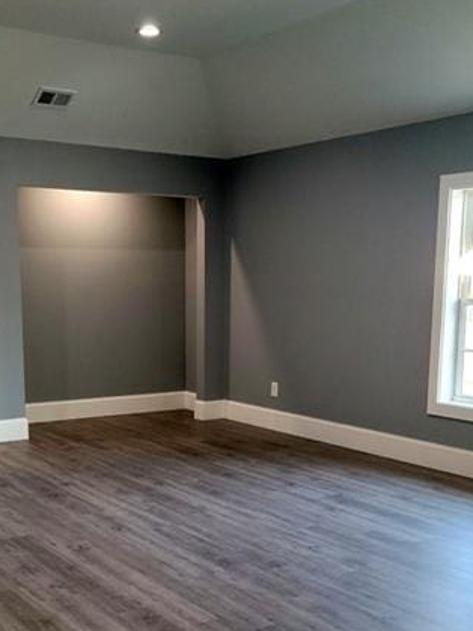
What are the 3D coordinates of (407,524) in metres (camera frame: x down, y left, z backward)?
(1.21, -0.99, -4.23)

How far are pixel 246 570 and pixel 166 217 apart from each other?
16.5 ft

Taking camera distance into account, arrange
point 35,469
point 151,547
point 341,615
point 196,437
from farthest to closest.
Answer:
point 196,437 > point 35,469 > point 151,547 > point 341,615

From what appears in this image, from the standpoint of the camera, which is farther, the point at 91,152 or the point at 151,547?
the point at 91,152

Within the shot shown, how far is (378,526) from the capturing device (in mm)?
4195

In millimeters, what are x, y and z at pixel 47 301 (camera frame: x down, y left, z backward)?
(-129, 1847, -7181)

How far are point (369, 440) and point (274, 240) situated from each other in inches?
80.7

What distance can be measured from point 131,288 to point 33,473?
2.89 m

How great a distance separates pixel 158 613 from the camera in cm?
299

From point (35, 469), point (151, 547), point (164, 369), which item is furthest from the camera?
point (164, 369)

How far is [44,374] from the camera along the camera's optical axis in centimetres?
717

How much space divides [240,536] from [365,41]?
3.21 metres

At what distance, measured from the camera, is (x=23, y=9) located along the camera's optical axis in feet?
15.2

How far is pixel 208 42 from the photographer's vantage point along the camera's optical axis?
17.9 ft

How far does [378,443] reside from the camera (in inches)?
232

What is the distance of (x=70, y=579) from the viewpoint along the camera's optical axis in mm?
3329

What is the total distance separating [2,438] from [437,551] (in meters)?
3.88

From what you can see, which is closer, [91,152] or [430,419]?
[430,419]

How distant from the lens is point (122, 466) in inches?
217

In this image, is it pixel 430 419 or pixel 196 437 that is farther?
pixel 196 437

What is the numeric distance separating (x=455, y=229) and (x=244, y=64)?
1.97m

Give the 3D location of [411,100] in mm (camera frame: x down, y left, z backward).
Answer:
(-1438, -1180, -5407)

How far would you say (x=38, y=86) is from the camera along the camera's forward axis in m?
5.61
